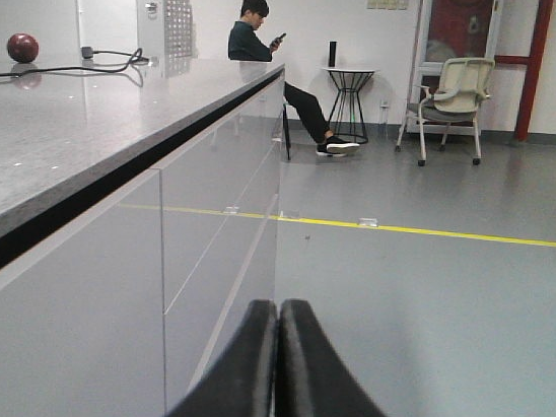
Who is nearer to the camera, the point at (63, 373) or the point at (343, 389)?
=> The point at (343, 389).
Depth of the point at (408, 227) from the viewer?
=> 2.9 m.
From this vantage point, how far off is the point at (469, 261)?
=> 2.5 m.
between the point at (313, 248) and the point at (429, 318) which is further from camera
=> The point at (313, 248).
Is the point at (258, 376) less than 0.13 m away from where the picture was taken?
=> Yes.
